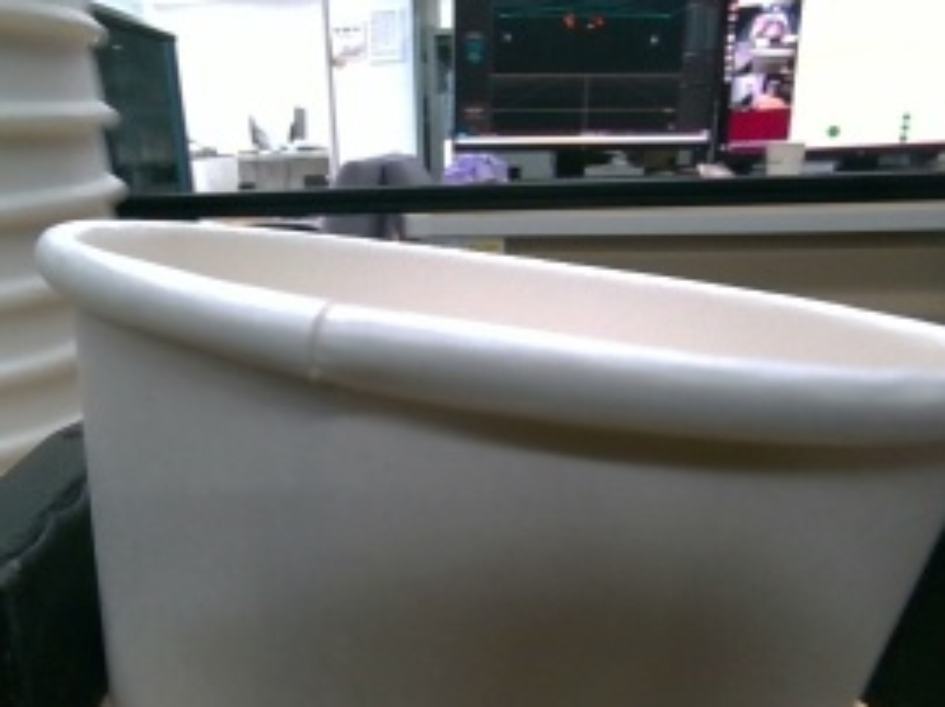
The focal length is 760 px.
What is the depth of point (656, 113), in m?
1.741
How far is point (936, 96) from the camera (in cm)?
159.1
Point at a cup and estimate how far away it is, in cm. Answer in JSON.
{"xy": [502, 565], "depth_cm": 4.9}
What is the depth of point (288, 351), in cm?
4.6
